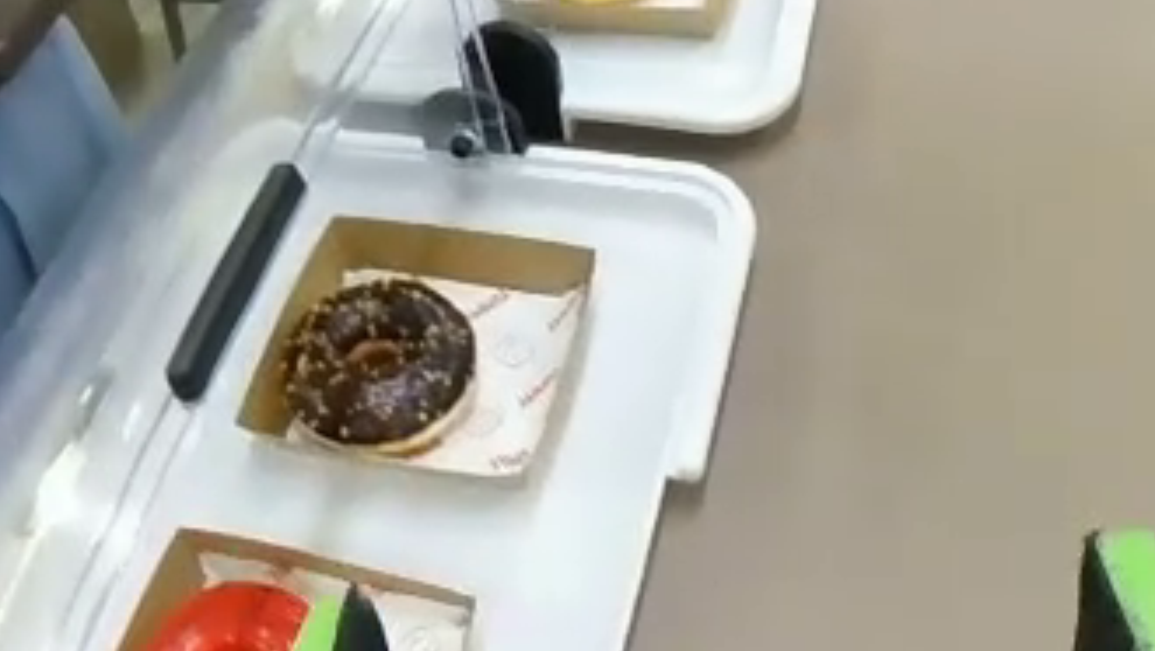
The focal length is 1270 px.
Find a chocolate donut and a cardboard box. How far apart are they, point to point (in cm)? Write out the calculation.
Chocolate donut: pixel (379, 369), depth ≈ 58.2 cm
Cardboard box: pixel (687, 8), depth ≈ 76.3 cm
Gap in the image plane ≈ 25.3 cm
Depth gap = 76.3 - 58.2 = 18.1 cm
Total distance = sqrt(gap in the image plane^2 + depth gap^2) = sqrt(25.3^2 + 18.1^2) = 31.1 cm
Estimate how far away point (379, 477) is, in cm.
55.2
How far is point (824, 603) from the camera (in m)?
0.527
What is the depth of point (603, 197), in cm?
65.4
